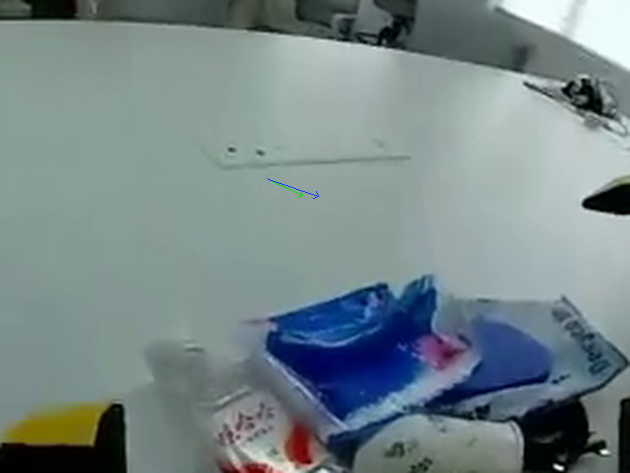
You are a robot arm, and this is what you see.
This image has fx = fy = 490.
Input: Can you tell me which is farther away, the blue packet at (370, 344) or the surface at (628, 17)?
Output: The surface at (628, 17).
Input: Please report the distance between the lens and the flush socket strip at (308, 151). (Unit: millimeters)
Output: 599 mm.
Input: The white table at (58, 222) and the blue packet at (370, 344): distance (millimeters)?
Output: 274 mm.
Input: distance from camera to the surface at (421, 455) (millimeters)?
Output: 218 mm.
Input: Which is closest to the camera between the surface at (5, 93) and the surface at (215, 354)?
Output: The surface at (215, 354).
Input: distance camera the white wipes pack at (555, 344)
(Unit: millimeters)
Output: 353 mm.
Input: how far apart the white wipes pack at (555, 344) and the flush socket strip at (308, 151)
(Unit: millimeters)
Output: 374 mm.
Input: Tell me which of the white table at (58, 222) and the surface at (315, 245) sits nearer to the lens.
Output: The white table at (58, 222).
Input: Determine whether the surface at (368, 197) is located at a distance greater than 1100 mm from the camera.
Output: No.
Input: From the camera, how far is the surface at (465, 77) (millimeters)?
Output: 1269 mm.
